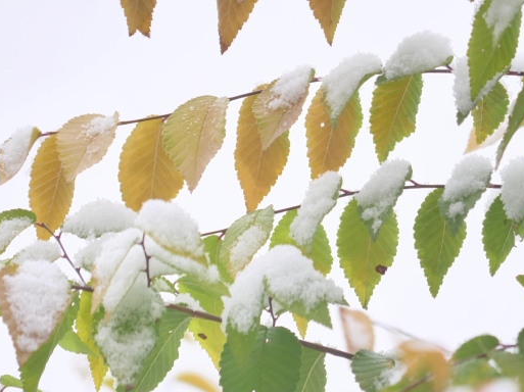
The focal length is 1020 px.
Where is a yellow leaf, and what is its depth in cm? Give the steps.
Position in the image: (256, 158)
Opposite edges: (251, 96), (256, 207)
Span in pixels = √((256 − 251)² + (207 − 96)²) = 111 px
True span ≈ 5.9 cm
Depth = focal length × true span / span in pixels = 1020 × 5.9 / 111 = 54.2 cm
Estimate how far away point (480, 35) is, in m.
0.416
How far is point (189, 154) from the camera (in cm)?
51.0
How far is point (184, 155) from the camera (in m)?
0.511
